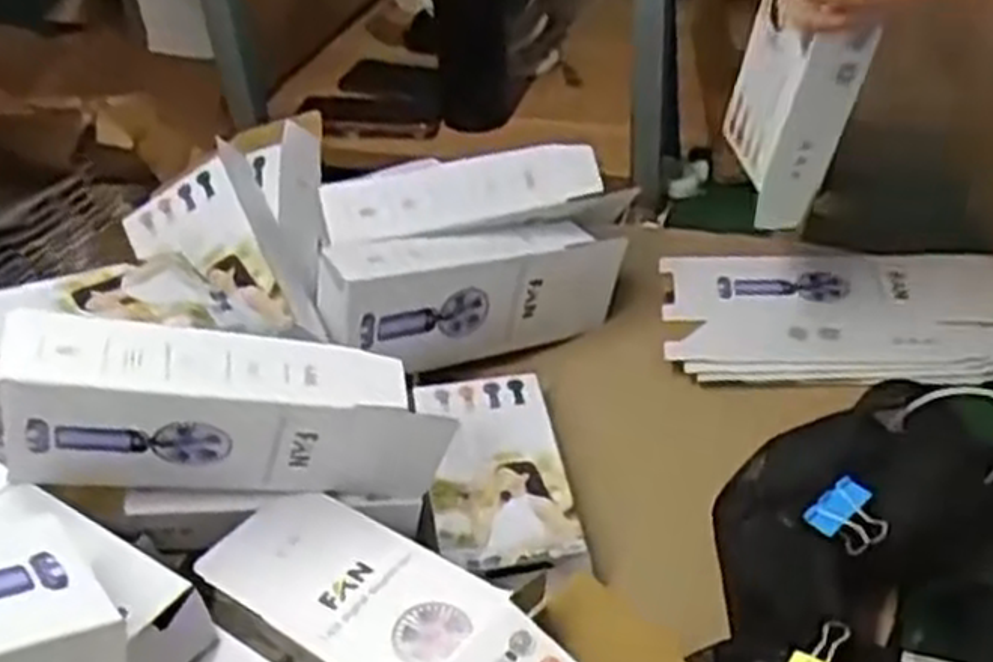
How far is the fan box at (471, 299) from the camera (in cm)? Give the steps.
Edges: (319, 313), (618, 283)
Physical size ≈ 24.4 cm
Size in pixels = √((618 − 319)² + (313 − 283)²) = 301 px
Focal length ≈ 1090 px
Depth = focal length × physical size ÷ size in pixels = 1090 × 24.4 ÷ 301 = 88.4 cm
